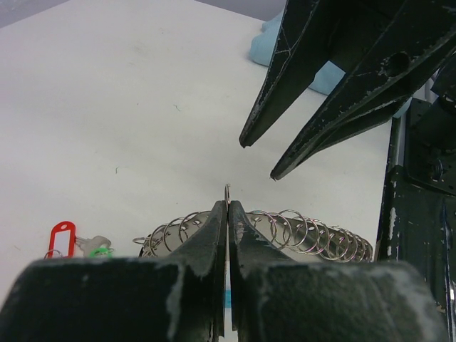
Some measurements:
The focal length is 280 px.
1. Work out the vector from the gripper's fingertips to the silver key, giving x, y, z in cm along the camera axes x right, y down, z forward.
(-14.0, 5.5, 12.3)
